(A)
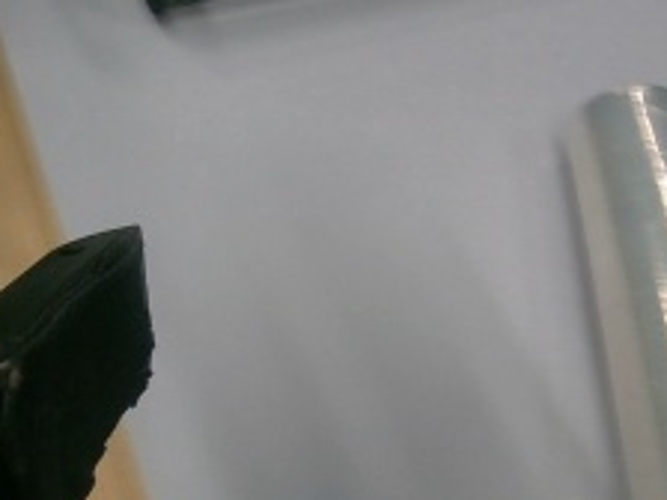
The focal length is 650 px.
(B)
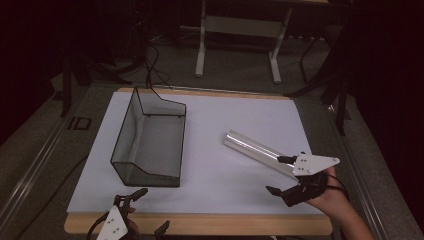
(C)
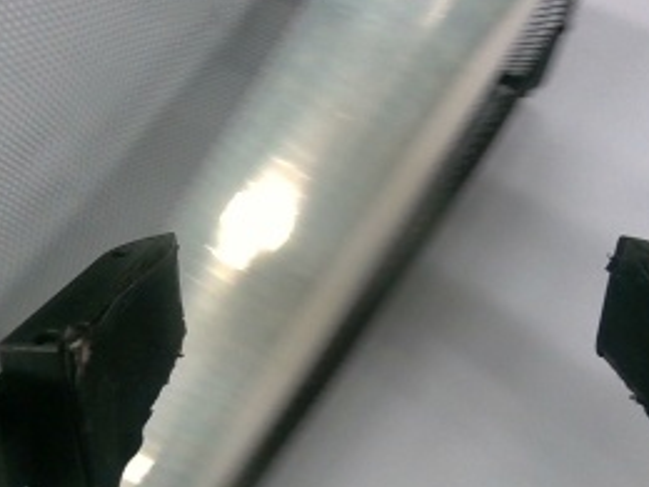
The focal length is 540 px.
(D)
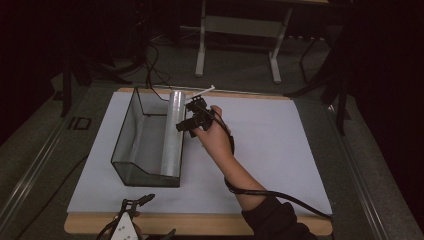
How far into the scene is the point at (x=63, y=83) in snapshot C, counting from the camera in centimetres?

About 29.3 centimeters

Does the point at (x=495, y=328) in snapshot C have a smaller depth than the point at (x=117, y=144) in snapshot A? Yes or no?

Yes

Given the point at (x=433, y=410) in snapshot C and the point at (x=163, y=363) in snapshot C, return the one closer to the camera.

The point at (x=163, y=363) in snapshot C

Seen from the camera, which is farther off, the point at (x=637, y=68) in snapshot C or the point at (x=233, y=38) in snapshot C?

The point at (x=233, y=38) in snapshot C

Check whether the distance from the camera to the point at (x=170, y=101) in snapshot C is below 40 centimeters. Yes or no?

Yes

